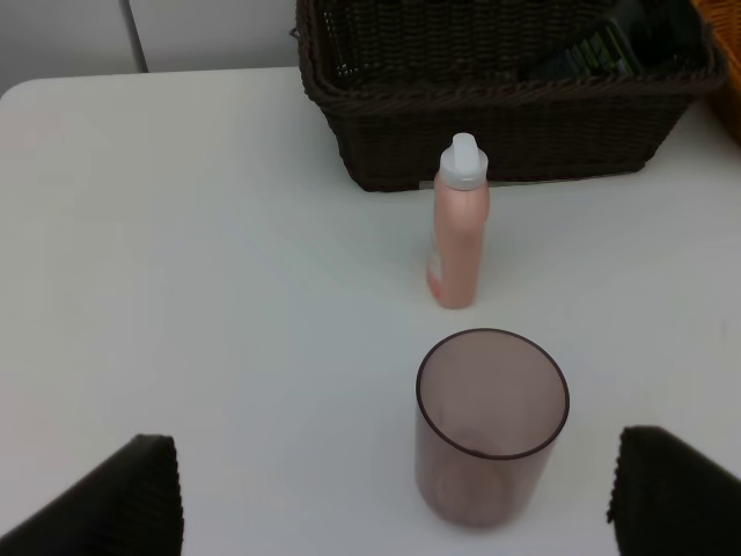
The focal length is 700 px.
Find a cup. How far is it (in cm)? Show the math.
Pixel: (492, 393)
Edge pixels: (492, 329), (492, 525)
Span in the image = 525 − 329 = 196 px
Real span ≈ 10.4 cm
Distance from the camera = focal length × real span / span in the image = 700 × 10.4 / 196 = 37.1 cm
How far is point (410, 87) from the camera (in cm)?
62.2
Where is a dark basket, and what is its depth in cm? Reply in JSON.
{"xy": [402, 74], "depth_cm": 62.5}
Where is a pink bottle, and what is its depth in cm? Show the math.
Pixel: (461, 185)
Edge pixels: (435, 218), (485, 223)
Span in the image = √((485 − 435)² + (223 − 218)²) = 50 px
Real span ≈ 3.1 cm
Distance from the camera = focal length × real span / span in the image = 700 × 3.1 / 50 = 43.4 cm
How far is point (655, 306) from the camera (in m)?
0.47
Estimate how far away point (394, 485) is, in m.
0.39
